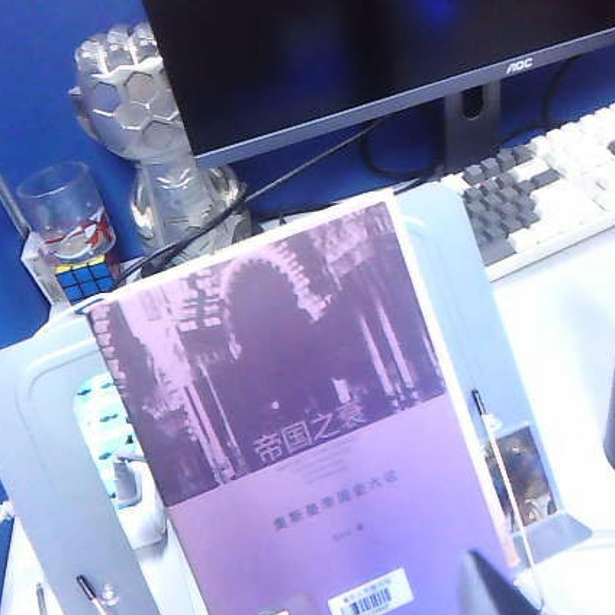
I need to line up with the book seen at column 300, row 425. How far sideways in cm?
Right: 2.2 cm

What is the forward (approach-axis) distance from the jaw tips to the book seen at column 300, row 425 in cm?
17.9 cm

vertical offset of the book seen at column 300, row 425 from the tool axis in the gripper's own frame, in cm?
Down: 12.6 cm

